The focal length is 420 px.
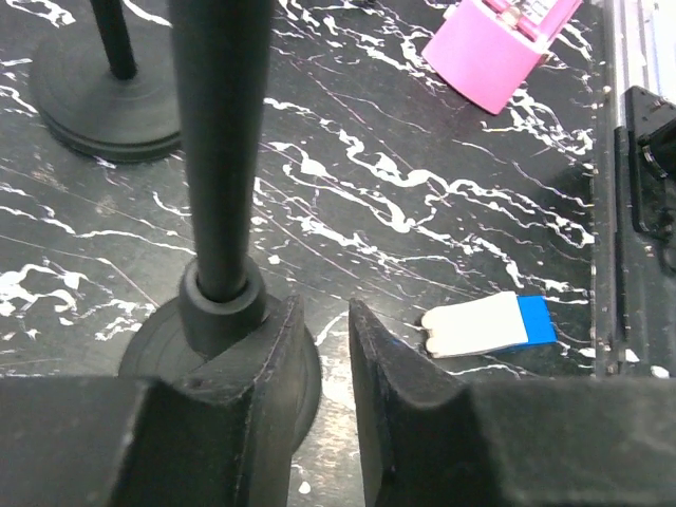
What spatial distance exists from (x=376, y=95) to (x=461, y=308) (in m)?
0.197

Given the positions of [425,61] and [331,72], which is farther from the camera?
[425,61]

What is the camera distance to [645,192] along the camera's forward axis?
0.401 metres

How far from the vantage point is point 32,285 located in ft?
0.747

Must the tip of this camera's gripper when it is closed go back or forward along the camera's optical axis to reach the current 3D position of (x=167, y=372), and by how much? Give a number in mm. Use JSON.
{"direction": "forward", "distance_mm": 82}

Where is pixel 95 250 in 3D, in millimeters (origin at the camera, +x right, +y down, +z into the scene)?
(-139, -4, 244)

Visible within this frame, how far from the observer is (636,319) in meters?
0.347

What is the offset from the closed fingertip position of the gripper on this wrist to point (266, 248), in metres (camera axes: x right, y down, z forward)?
(-0.040, -0.024, 0.126)

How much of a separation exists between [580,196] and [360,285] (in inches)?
9.65

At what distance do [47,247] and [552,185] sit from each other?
1.306ft

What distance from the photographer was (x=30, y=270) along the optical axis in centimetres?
23.0

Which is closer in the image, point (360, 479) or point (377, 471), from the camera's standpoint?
point (377, 471)

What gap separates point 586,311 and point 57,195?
15.46 inches

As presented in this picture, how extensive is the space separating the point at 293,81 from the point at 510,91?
194mm

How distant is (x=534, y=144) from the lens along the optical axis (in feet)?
1.281

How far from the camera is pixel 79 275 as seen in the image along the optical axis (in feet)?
0.777

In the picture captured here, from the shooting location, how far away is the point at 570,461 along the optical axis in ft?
0.100

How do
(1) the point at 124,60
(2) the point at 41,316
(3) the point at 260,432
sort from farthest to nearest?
(1) the point at 124,60
(2) the point at 41,316
(3) the point at 260,432

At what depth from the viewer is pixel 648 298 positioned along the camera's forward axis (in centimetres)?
35.9

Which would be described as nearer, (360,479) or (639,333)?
(360,479)

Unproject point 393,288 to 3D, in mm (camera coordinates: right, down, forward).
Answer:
(44, 22, 291)

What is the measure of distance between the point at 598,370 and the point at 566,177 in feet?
0.579

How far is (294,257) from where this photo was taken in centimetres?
27.8

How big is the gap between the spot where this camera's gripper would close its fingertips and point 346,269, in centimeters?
13.8

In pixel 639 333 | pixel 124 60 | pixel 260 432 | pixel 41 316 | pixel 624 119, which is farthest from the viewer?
pixel 624 119

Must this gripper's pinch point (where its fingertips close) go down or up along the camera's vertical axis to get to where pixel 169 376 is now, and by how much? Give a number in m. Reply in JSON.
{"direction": "down", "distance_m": 0.049}

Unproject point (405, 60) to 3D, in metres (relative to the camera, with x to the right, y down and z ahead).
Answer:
(0.069, -0.182, 0.382)
